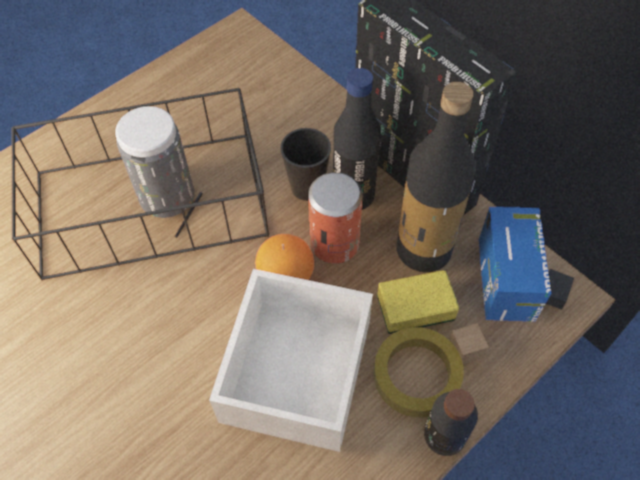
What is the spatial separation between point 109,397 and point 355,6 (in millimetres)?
1760

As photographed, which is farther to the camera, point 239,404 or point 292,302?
point 292,302

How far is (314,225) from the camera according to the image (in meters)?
0.909

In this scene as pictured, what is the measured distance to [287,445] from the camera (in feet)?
2.757

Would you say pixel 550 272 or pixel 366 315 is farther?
pixel 550 272

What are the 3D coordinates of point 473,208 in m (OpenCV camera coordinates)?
(0.216, -0.044, 1.015)

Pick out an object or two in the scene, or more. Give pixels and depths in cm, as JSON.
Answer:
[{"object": "box", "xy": [513, 264], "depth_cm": 87.5}, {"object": "jar", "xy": [155, 160], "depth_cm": 90.0}]

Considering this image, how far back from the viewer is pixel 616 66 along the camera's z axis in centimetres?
116.3

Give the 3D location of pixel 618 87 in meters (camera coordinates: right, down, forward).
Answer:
(0.491, -0.251, 1.185)

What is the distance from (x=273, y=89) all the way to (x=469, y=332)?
50.6 centimetres

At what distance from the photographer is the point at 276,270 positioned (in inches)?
35.26

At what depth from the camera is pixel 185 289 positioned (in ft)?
3.119

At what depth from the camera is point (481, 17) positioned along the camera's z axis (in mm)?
1329

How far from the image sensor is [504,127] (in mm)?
1465

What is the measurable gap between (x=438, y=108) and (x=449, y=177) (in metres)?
0.108

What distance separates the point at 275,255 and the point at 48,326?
308 mm

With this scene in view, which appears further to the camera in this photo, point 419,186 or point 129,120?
point 129,120

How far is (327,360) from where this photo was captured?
893mm
